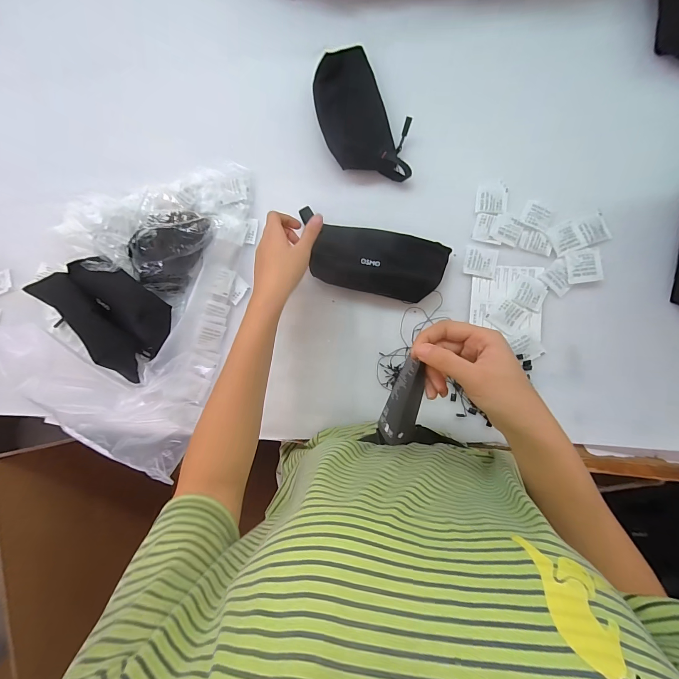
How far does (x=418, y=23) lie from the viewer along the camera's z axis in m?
0.480

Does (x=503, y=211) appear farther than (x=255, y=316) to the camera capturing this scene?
Yes

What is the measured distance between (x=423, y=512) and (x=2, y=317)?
0.759 m

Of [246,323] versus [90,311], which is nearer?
[246,323]

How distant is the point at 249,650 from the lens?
6.55 inches

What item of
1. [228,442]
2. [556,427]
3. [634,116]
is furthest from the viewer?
[634,116]

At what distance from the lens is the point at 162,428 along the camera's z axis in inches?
18.43

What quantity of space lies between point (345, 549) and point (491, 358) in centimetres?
18.0

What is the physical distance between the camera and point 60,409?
0.459 meters

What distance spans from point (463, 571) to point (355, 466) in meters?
0.124

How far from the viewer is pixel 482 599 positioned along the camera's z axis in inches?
7.29

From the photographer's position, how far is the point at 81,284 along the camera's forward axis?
1.525ft

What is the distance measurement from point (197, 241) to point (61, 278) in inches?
7.95

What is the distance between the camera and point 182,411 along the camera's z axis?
484mm

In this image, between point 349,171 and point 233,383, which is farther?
point 349,171

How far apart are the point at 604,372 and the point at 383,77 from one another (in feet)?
1.657

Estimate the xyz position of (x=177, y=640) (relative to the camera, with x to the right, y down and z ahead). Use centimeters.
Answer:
(-9.4, 17.5, 18.8)

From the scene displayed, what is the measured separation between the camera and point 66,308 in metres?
0.430

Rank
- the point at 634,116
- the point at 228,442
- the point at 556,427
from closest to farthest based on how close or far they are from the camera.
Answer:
the point at 556,427 → the point at 228,442 → the point at 634,116

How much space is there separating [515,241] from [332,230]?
247mm

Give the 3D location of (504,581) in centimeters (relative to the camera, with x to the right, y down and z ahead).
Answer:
(9.8, 14.3, 19.2)

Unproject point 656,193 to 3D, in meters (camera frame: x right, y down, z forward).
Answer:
(0.404, -0.187, 0.415)

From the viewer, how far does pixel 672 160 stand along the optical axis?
0.420 m
